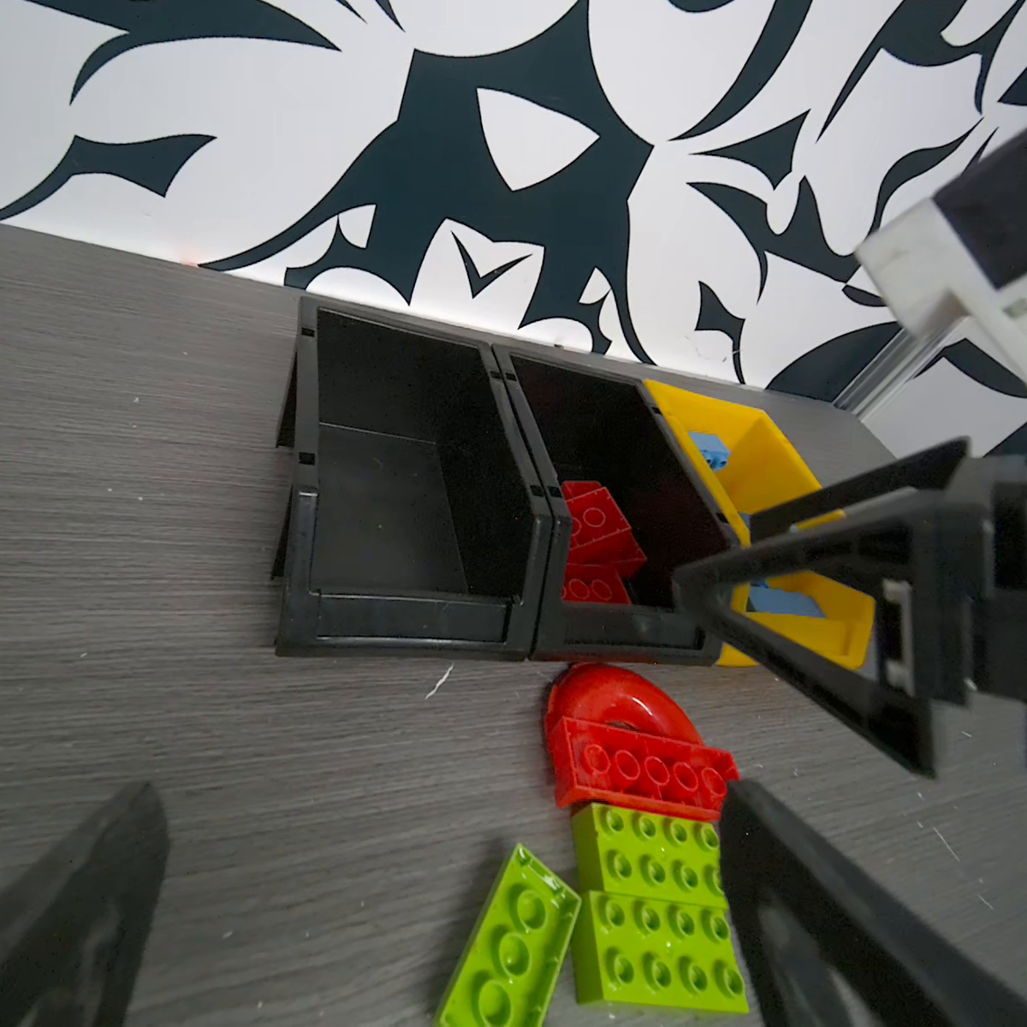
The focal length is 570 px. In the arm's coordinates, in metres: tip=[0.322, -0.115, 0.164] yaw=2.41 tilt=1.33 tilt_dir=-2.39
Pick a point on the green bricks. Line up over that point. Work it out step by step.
Green bricks: at (655, 885)
Spot straight below the gripper: (276, 1010)
Offset right in the image ~ 0.145 m
Offset up in the image ~ 0.040 m
Image right, in the arm's axes = (cos(yaw), sin(yaw)) = (cos(2.41), sin(2.41)) = (-0.744, 0.668)
Image up, in the arm's axes = (-sin(yaw), cos(yaw)) = (-0.668, -0.744)
Move = offset right * image right + offset up * image up = 0.145 * (-0.744, 0.668) + 0.040 * (-0.668, -0.744) = (-0.135, 0.067) m
Goal = tip + move = (0.322, -0.115) + (-0.135, 0.067) = (0.187, -0.048) m
Distance to move = sqrt((-0.135)**2 + 0.067**2) = 0.151 m
Lined up before moving (within 0.02 m)? 0.151 >= 0.02, so no
